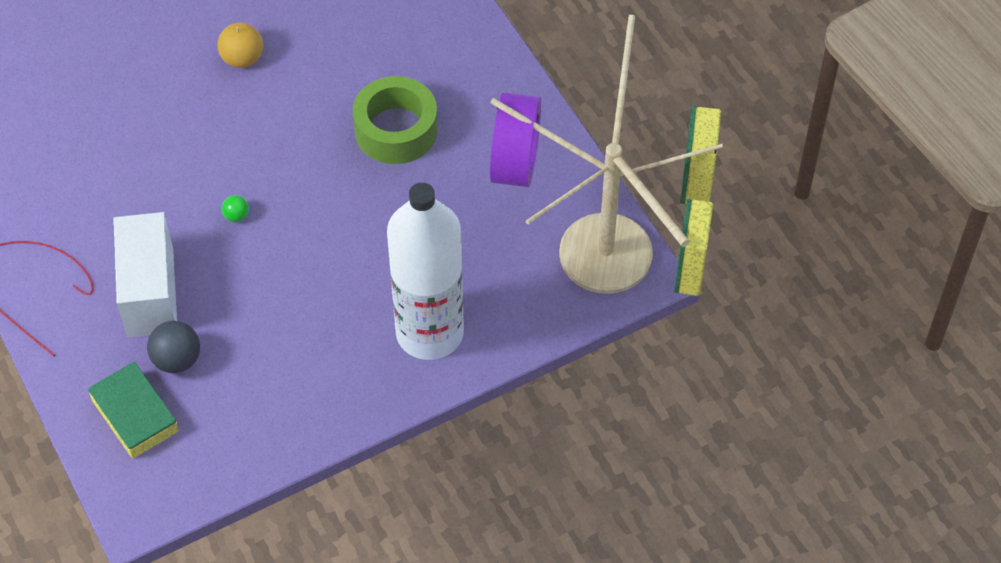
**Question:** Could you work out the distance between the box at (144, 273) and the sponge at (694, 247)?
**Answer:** I get 70cm.

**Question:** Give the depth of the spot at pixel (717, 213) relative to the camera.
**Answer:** About 370cm from the camera.

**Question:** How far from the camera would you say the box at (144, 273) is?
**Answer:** 256cm.

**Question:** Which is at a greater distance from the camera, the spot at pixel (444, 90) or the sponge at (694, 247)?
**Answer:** The spot at pixel (444, 90) lies farther out.

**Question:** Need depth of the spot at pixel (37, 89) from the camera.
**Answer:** The camera is 283cm from the spot at pixel (37, 89).

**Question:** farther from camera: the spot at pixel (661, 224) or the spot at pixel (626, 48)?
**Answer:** The spot at pixel (661, 224), by depth.

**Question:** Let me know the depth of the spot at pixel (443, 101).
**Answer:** Maybe 282cm.

